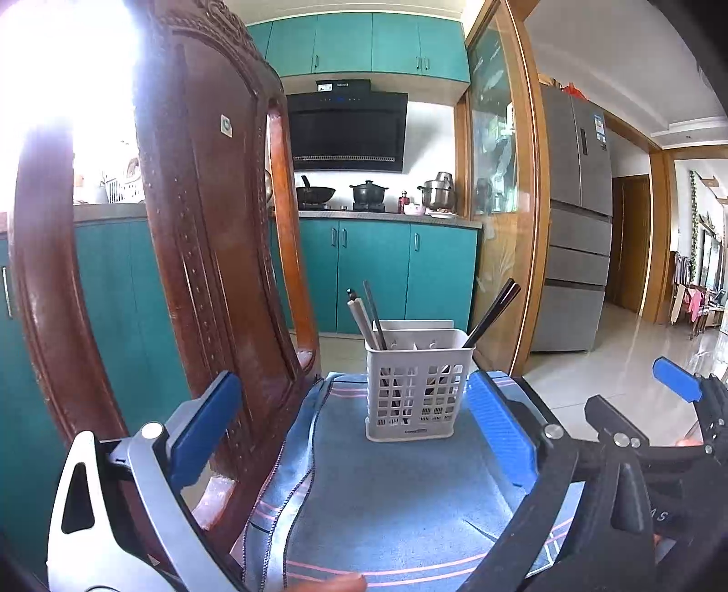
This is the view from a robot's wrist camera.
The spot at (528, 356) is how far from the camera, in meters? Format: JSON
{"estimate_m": 1.29}
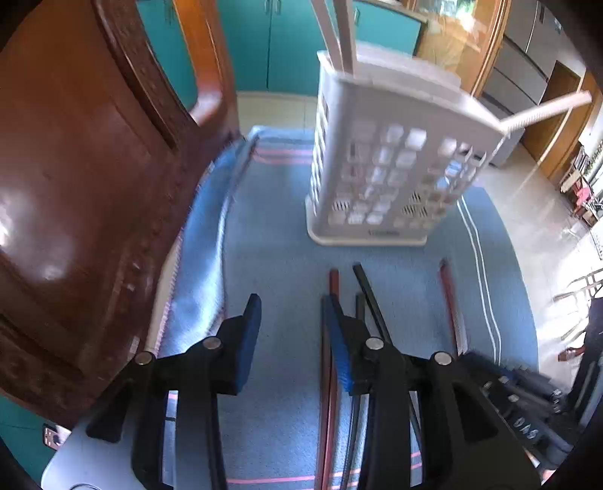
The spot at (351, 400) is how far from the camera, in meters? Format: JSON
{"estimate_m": 0.15}
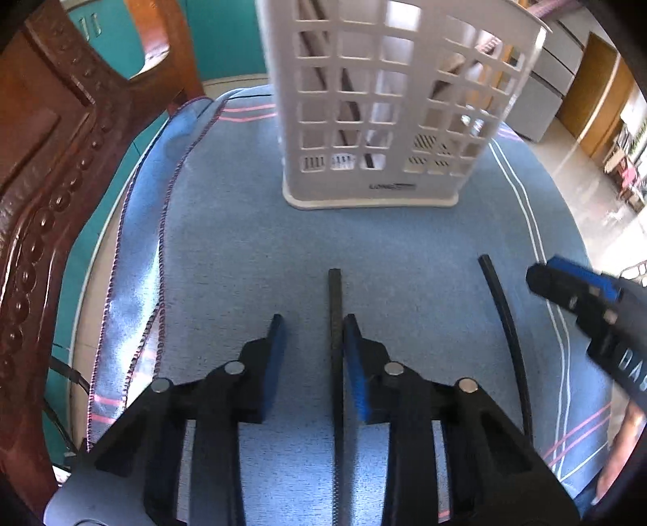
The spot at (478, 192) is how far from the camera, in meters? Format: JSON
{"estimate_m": 0.17}
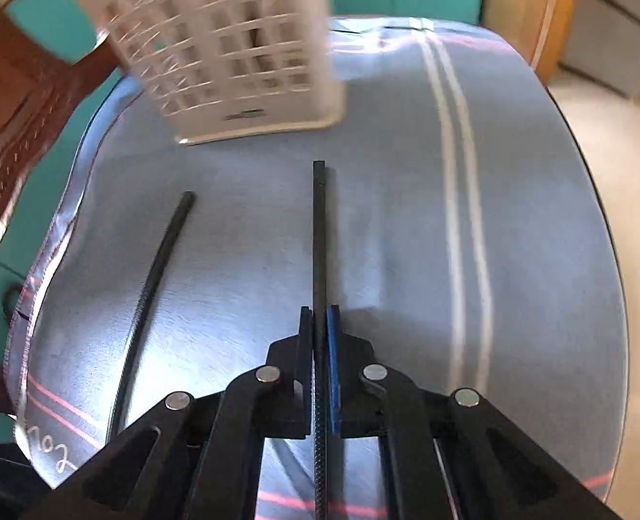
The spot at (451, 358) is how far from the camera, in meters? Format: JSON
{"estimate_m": 0.11}
